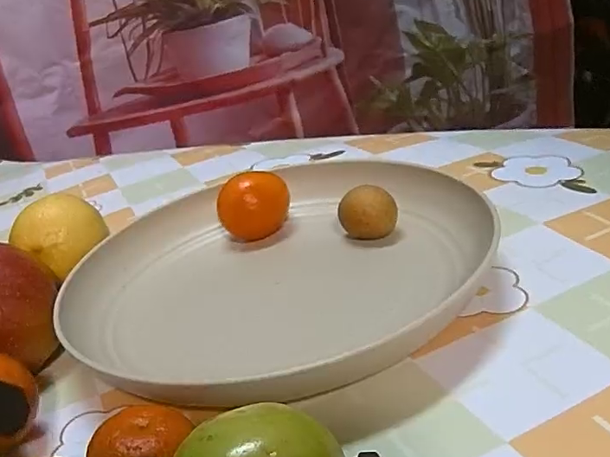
the small brown fruit located at (366, 211) est. width	1.1 inches
the cream plate depth estimate	11.6 inches
